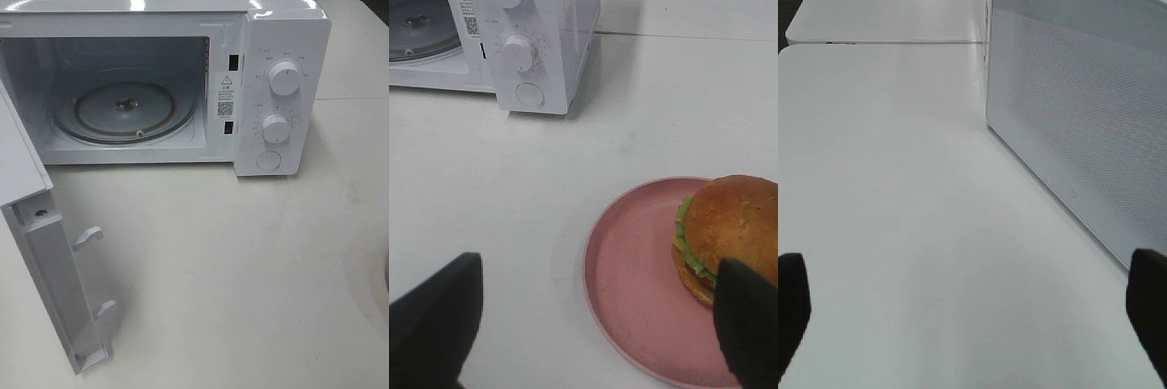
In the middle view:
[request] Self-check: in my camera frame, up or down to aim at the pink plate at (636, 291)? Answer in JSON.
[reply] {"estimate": "down"}
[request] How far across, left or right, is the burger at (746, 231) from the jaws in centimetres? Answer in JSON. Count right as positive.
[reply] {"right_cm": 11.1}
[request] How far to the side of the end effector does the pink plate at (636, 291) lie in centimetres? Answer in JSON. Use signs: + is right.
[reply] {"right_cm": 3.5}
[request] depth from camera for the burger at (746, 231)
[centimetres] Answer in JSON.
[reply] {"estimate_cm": 30.7}
